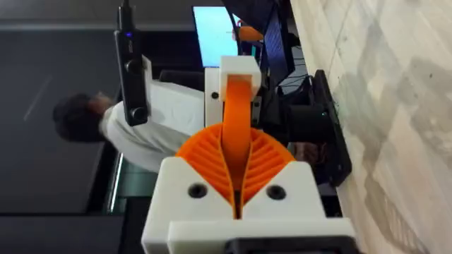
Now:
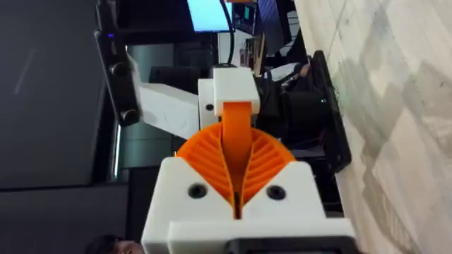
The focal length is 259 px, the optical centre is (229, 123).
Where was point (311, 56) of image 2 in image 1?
[313, 75]
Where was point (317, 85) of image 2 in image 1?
[318, 101]
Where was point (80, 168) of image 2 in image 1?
[78, 195]
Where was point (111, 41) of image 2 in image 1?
[129, 40]
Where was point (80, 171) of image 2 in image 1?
[76, 199]
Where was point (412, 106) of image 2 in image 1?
[406, 101]
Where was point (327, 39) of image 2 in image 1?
[327, 59]
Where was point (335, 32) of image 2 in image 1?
[334, 51]
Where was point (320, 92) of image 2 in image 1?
[320, 106]
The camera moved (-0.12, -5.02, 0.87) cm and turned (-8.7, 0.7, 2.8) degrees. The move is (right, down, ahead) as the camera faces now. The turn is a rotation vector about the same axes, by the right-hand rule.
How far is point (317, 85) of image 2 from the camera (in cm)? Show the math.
Match in image 1: (318, 101)
Lens distortion: small
Without the rotation = (318, 101) rotated by (8.7, -0.7, -2.8) degrees = (315, 56)
Parallax in y = 56 - 85 = -29 px
Pixels from centre = 56 - 123 = -67 px
Depth = (focal length · move down - pixels from centre · move ahead) / parallax = (259 · (-5.02) - (-67) · 0.87) / (-29) = (-1300.18 - (-58.29)) / (-29) = -1241.89 / (-29) = 42.8 cm
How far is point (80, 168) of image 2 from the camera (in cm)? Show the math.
Match in image 1: (78, 195)
Lens distortion: small
Without the rotation = (78, 195) rotated by (8.7, -0.7, -2.8) degrees = (81, 162)
Parallax in y = 162 - 168 = -6 px, too small to triangulate
Depth ≈ 228.3 cm
